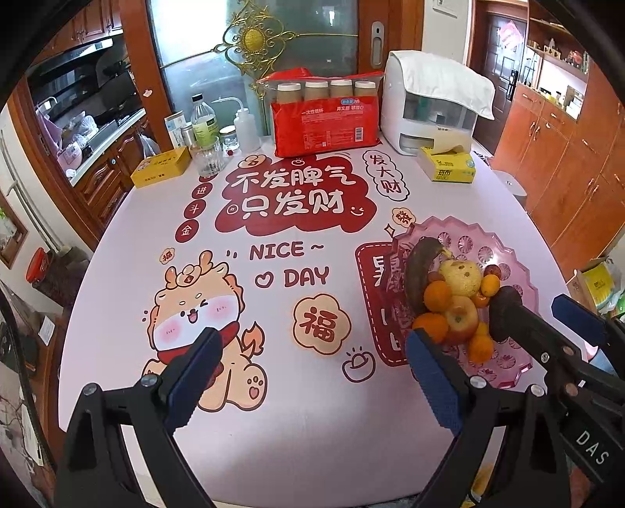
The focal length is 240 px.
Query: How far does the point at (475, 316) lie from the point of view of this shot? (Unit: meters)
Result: 0.252 m
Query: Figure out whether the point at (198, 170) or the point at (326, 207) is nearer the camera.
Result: The point at (326, 207)
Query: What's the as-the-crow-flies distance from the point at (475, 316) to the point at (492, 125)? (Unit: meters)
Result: 3.039 m
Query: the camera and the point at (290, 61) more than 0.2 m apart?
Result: Yes
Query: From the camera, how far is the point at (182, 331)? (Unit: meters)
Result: 0.322 m
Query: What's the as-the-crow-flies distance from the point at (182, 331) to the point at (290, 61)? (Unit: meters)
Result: 0.725 m
